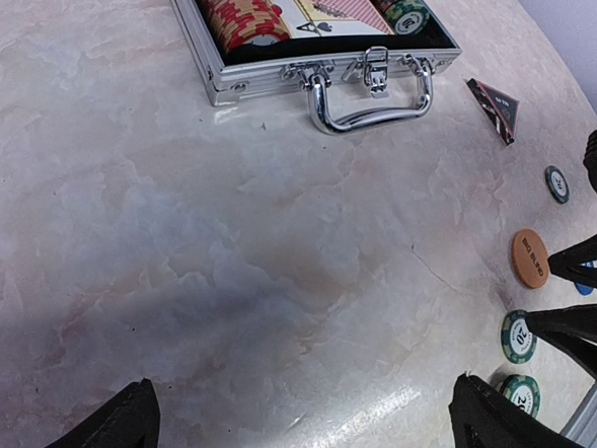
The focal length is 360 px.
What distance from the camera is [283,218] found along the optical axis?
190 millimetres

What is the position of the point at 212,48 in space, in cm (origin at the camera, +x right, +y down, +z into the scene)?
(-4.6, -9.5, 17.3)

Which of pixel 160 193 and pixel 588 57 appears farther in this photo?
pixel 588 57

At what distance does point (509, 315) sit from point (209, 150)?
0.225 meters

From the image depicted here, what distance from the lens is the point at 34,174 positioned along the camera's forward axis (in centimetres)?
15.3

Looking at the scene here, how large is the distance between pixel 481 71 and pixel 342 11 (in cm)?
17.6

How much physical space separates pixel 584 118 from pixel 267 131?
0.477 metres

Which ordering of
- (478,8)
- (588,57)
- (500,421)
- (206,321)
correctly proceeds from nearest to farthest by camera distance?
(500,421) → (206,321) → (478,8) → (588,57)

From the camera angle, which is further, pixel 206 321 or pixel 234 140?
pixel 234 140

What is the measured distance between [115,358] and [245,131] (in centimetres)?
13.9

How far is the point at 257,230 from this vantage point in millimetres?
183

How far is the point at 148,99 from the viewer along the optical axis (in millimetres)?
187

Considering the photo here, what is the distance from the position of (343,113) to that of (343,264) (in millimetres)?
100

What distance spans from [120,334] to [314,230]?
0.371 feet

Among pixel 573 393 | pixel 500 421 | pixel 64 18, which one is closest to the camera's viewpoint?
pixel 500 421

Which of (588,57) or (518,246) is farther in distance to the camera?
(588,57)

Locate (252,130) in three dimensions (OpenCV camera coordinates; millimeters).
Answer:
(-26, -54, 201)

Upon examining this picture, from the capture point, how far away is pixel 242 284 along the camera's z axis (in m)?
0.172

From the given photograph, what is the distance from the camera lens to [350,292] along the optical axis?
0.188 m

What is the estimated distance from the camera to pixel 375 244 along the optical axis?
0.662 ft

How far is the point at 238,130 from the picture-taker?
7.82 inches

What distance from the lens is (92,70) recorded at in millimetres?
182

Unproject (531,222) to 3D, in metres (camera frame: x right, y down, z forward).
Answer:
(0.197, -0.002, 0.259)
